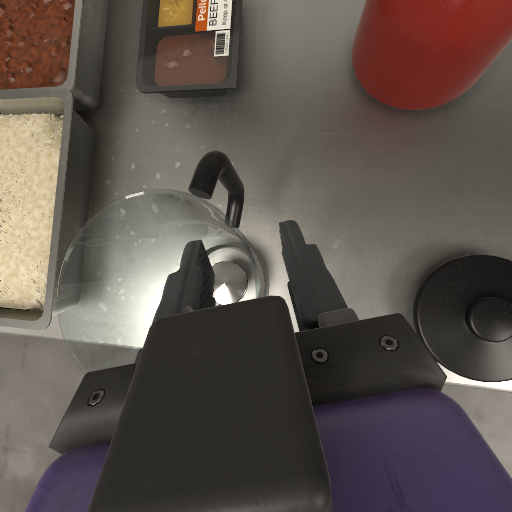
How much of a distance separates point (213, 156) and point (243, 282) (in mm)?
182

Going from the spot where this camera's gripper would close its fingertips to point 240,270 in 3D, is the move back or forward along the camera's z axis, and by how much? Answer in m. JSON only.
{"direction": "forward", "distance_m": 0.177}

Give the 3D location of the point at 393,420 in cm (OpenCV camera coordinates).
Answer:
(2.7, 3.3, 5.1)

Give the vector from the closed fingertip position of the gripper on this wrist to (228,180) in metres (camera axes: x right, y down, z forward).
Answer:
(-0.017, -0.063, 0.066)

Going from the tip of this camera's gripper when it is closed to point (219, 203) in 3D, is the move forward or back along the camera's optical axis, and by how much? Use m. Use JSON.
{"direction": "forward", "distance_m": 0.217}

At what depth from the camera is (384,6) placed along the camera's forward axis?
0.254m

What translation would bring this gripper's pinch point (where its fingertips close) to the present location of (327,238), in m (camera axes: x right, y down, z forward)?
(0.105, -0.020, 0.191)

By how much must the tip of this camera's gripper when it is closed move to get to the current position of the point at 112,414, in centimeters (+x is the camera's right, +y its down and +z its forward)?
(-2.9, 4.4, -9.4)

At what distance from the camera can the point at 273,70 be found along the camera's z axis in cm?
37.5

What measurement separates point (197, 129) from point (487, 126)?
0.393m

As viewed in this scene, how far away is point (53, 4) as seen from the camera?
38.5cm

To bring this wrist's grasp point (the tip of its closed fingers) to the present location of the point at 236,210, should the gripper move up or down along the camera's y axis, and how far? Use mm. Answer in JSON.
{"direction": "up", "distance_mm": 46}

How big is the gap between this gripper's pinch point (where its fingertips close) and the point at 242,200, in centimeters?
13.1

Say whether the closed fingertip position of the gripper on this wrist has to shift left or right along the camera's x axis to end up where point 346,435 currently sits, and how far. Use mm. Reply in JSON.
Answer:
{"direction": "right", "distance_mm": 25}

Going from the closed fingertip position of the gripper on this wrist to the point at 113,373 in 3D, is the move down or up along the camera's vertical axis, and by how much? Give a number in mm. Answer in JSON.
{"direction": "down", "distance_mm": 38}

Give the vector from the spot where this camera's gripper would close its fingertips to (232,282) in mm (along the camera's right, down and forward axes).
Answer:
(-24, 39, 175)

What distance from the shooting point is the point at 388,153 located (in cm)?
34.4

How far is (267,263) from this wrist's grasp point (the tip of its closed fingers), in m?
0.203

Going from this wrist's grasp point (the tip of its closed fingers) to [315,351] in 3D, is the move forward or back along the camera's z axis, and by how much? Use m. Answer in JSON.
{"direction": "back", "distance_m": 0.092}
